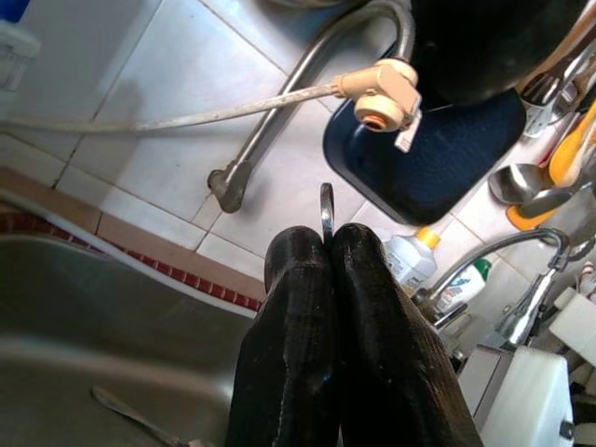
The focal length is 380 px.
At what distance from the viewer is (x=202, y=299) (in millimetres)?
464

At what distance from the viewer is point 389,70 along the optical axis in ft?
0.987

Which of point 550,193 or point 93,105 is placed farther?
point 550,193

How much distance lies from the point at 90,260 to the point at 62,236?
0.120 feet

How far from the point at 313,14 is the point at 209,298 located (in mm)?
374

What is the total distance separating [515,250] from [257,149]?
0.621 meters

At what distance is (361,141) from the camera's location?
50.0cm

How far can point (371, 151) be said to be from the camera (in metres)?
0.512

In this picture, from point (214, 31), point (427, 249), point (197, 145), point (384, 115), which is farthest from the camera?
point (427, 249)

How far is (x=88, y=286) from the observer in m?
0.402

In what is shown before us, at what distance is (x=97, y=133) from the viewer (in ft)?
1.385

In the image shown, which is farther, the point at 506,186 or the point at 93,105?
the point at 506,186

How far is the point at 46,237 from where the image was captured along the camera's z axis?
36.7 cm

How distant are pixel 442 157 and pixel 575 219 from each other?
441 mm

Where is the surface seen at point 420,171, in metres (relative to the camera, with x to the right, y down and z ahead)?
(0.177, -0.081, 0.556)

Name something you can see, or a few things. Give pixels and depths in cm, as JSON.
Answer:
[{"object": "thin metal utensil", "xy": [326, 206], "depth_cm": 11.1}, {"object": "curved metal tap pipe", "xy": [278, 120], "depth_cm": 48.9}, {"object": "beige plastic fitting", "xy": [379, 94], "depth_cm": 31.0}]

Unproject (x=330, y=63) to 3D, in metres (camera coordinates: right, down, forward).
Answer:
(0.036, -0.209, 0.476)

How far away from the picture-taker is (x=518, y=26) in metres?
0.356
